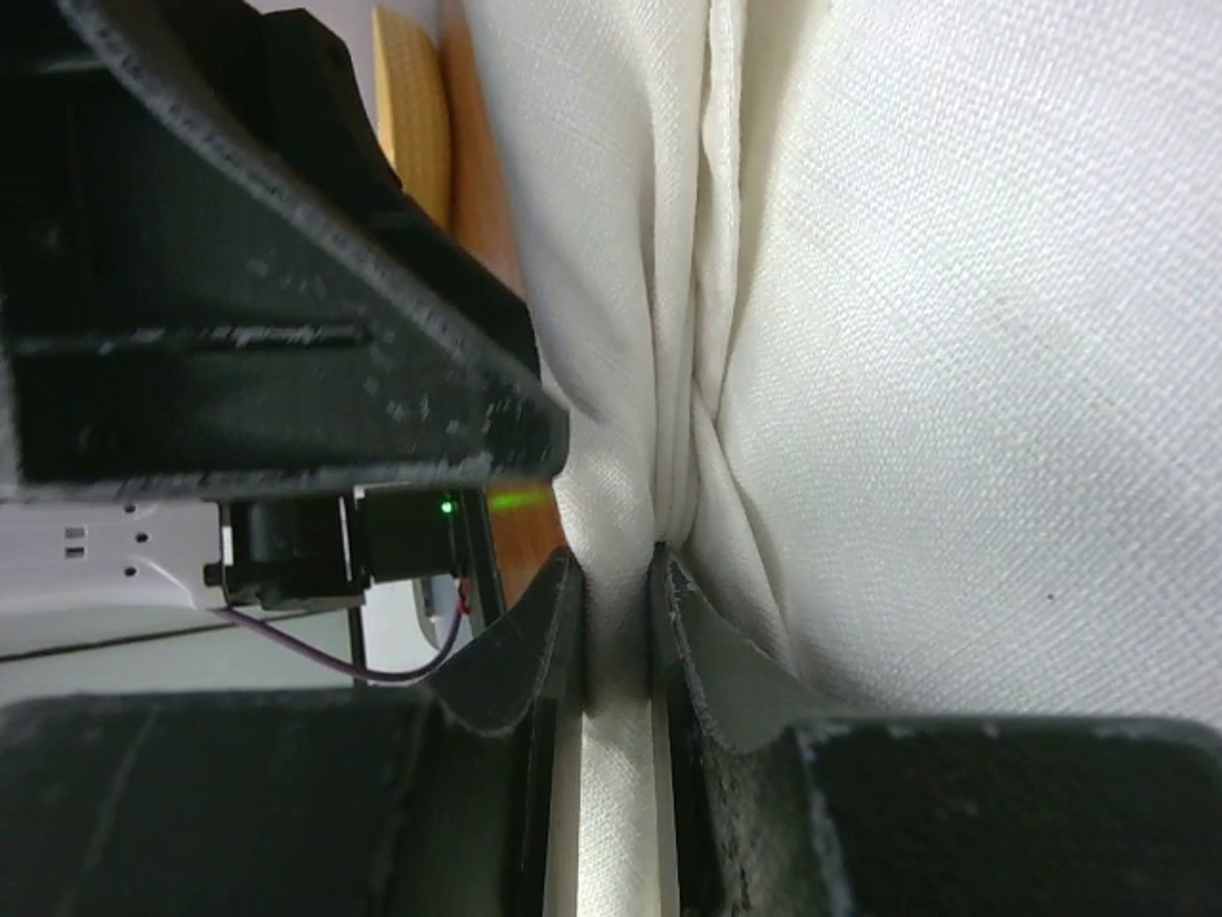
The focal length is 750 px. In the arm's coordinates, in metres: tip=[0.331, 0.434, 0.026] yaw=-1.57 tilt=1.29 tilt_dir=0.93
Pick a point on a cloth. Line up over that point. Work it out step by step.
Cloth: at (871, 262)
Where the gripper would land: (691, 551)
Offset right in the image ≈ 0.050 m
Offset up in the image ≈ 0.057 m
Image right, in the arm's axes = (cos(yaw), sin(yaw)) = (cos(-1.57), sin(-1.57)) = (0.001, -1.000)
Image up, in the arm's axes = (-sin(yaw), cos(yaw)) = (1.000, 0.001)
Move = offset right × image right + offset up × image up = 0.050 × (0.001, -1.000) + 0.057 × (1.000, 0.001) = (0.057, -0.050) m
Target = tip + move = (0.331, 0.434) + (0.057, -0.050) = (0.388, 0.384) m
Distance to move = √(0.057² + (-0.050)²) = 0.076 m
Already lined up (within 0.02 m)? 0.076 ≥ 0.02, so no
